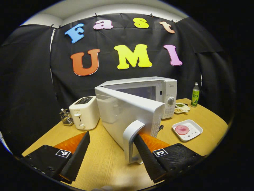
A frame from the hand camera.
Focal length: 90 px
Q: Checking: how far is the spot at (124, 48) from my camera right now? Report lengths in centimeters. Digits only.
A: 71.5
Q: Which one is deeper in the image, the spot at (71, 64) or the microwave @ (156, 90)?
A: spot at (71, 64)
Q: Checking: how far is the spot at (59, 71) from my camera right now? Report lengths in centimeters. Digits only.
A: 62.4
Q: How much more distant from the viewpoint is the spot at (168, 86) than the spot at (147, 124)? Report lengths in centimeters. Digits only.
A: 24.4
